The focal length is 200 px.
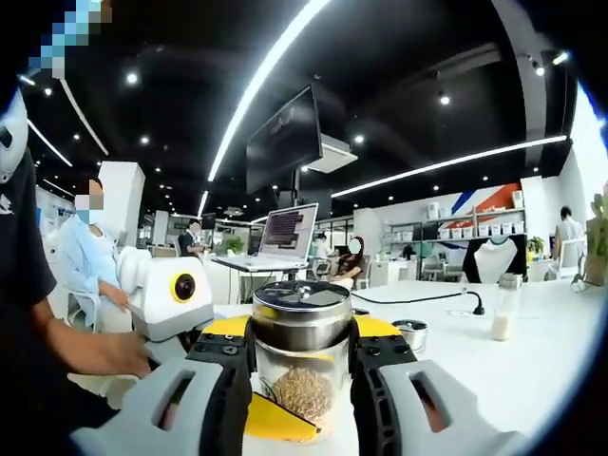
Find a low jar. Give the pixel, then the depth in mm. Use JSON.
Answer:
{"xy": [413, 333], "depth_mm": 153}

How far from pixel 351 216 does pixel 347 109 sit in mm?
3686

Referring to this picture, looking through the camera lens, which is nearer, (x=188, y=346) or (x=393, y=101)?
(x=188, y=346)

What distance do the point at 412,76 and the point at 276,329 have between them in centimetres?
285.7

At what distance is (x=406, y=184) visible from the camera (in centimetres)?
480.5

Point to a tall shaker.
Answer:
(503, 306)

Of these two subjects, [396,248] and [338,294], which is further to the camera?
[396,248]

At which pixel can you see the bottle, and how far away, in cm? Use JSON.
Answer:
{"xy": [302, 328], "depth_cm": 8.1}

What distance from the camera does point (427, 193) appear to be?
4.711 m

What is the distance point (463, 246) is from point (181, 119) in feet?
20.821

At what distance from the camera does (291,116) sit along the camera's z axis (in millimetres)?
770

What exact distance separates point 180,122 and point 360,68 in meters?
2.997

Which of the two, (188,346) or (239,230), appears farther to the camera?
(239,230)

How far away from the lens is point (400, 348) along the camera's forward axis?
0.065 metres

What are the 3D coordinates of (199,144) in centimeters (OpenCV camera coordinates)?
(-206.3, -166.5, 342.8)

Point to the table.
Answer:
[533, 374]

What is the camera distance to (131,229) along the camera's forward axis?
337.5cm

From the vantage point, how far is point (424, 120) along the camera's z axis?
94.93 inches

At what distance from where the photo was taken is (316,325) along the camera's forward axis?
0.082 m

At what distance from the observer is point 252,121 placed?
2935mm

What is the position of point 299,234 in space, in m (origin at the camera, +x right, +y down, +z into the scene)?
(-0.010, 0.027, 0.805)
